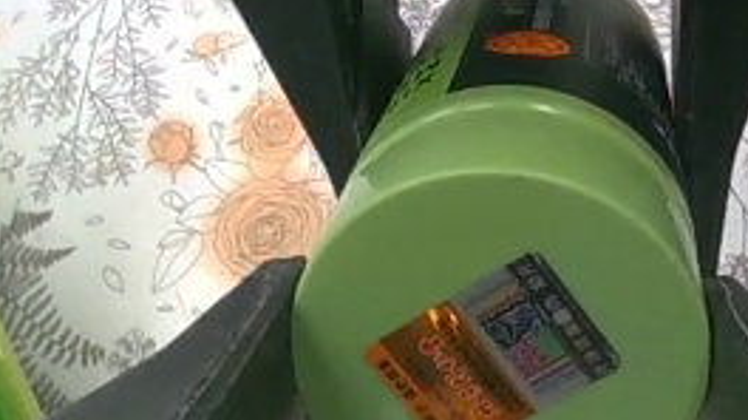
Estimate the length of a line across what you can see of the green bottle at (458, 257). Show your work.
Actual size ≈ 4.6 cm
Endpoints: (301, 284), (687, 219)
Size in the image = √((687 - 301)² + (284 - 219)²) = 391 px
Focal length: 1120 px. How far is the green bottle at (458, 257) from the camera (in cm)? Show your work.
Depth = focal length · actual size / size in the image = 1120 · 4.6 / 391 = 13.2 cm
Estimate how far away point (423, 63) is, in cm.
16.7
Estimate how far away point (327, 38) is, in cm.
16.9
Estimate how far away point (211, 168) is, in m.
0.41
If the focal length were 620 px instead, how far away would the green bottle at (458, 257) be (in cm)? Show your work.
Depth = focal length · actual size / size in the image = 620 · 4.6 / 391 = 7.3 cm
